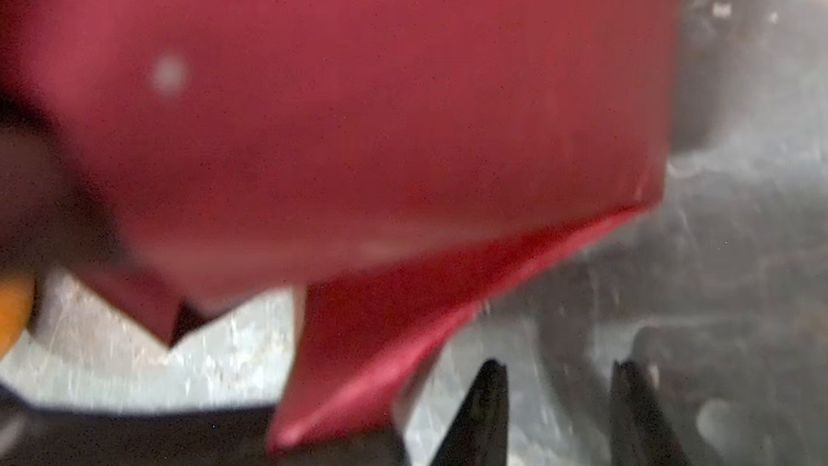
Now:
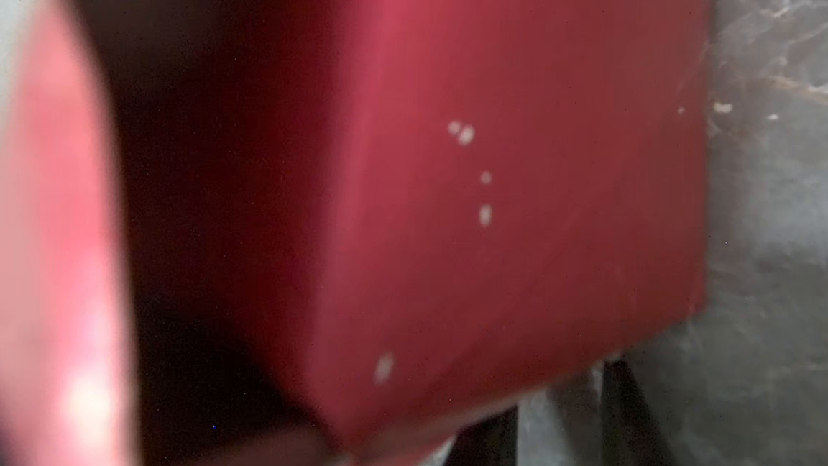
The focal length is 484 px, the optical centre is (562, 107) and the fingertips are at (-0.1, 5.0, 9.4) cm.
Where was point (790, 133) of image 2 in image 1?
[790, 32]
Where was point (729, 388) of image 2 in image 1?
[722, 278]
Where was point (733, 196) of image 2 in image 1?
[729, 97]
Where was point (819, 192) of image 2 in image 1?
[817, 89]
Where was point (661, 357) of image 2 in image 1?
[655, 253]
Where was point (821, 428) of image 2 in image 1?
[809, 308]
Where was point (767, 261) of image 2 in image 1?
[762, 158]
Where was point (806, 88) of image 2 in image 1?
out of view
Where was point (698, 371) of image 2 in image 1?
[693, 265]
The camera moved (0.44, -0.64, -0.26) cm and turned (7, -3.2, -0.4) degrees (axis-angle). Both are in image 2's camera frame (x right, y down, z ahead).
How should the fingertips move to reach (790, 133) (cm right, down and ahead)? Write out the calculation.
In image 1: (790, 32)
Lens distortion: small, but non-square pixels can throw off triangulation
Estimated depth: about 9.0 cm
Right of the camera = (x - centre x) * depth / focal length = (790 - 562) * 9.0 / 484 = 4.2 cm
Down from the camera = (y - centre y) * depth / focal length = (133 - 107) * 9.0 / 484 = 0.5 cm
From the fingertips = (right, down, depth) - fingertips = (4.2, 0.5, 9.0) - (-0.1, 5.0, 9.4) = (4.3, -4.5, -0.4) cm
Between the fingers? no
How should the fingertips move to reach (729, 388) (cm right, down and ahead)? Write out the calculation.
In image 1: (722, 278)
Lens distortion: small, but non-square pixels can throw off triangulation
Estimated depth: about 8.6 cm
Right of the camera: about 3.0 cm
Down from the camera: about 4.7 cm
From the fingertips = (right, down, depth) - fingertips = (3.0, 4.7, 8.6) - (-0.1, 5.0, 9.4) = (3.1, -0.3, -0.8) cm
Between the fingers? maybe
